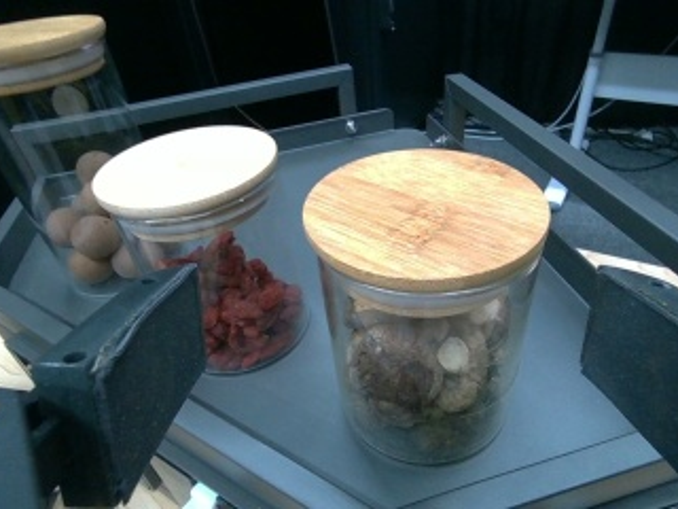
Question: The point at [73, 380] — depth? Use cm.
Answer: 6.1

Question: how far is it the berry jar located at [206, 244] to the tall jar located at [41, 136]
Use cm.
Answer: 10.0

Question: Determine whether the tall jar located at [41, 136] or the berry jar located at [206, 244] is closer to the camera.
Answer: berry jar

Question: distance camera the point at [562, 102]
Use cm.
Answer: 178.0

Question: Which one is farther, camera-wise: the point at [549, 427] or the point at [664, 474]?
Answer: point at [549, 427]

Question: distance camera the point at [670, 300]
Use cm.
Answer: 7.5

